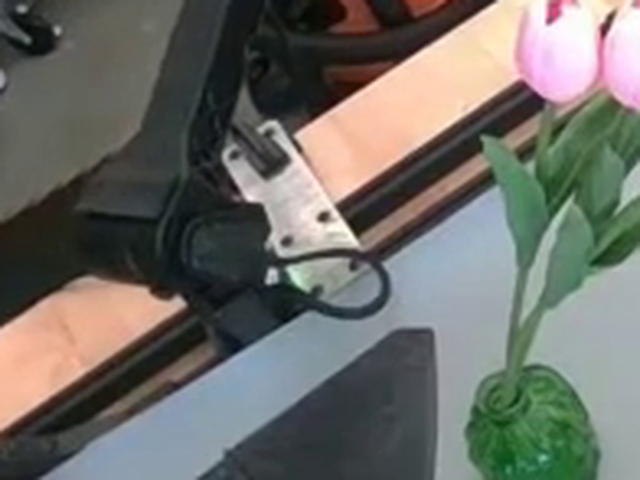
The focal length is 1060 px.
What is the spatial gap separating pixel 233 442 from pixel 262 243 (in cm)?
12.0

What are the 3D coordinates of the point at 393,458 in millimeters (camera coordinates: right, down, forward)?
(6, 16, 80)

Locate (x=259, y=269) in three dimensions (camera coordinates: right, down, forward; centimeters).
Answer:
(-3.4, 1.7, 66.0)

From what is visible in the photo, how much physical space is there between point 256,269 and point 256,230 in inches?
0.93

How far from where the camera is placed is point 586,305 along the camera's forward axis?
62.0 centimetres

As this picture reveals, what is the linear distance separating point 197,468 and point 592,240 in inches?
13.81

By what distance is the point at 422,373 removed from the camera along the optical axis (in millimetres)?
94

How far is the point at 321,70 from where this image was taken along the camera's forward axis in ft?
6.23

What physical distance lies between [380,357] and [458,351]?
1.789 feet

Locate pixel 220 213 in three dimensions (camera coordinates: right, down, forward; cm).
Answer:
(-5.5, -1.6, 63.6)

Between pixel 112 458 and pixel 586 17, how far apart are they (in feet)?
1.50

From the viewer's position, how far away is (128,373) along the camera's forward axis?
73.4 cm

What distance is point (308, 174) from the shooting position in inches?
30.54

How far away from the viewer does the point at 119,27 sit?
8.774 feet

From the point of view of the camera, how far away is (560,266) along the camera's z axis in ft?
1.31

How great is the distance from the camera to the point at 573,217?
379 mm

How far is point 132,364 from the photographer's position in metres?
0.74
